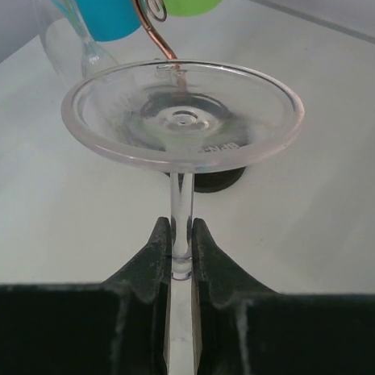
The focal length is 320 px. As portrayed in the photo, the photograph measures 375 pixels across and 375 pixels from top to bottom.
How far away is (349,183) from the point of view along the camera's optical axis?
16.97 inches

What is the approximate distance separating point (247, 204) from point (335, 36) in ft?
1.238

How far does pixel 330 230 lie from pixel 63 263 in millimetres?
360

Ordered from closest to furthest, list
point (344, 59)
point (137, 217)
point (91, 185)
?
1. point (137, 217)
2. point (91, 185)
3. point (344, 59)

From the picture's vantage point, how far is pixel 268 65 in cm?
55.8

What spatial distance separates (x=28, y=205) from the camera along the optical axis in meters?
0.488

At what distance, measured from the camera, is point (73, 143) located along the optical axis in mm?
534

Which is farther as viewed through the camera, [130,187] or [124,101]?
[130,187]

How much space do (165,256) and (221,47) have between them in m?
0.580

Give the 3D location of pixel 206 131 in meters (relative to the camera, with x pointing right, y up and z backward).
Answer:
(0.006, 0.016, -0.093)

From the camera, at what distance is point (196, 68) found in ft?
0.385

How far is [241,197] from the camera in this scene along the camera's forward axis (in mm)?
444

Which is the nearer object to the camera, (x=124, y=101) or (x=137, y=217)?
(x=124, y=101)

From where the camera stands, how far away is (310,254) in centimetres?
39.3

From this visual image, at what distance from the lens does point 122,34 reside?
14.67 inches

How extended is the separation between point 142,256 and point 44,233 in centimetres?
41.5

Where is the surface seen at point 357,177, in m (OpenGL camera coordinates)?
(0.235, 0.013, -0.433)
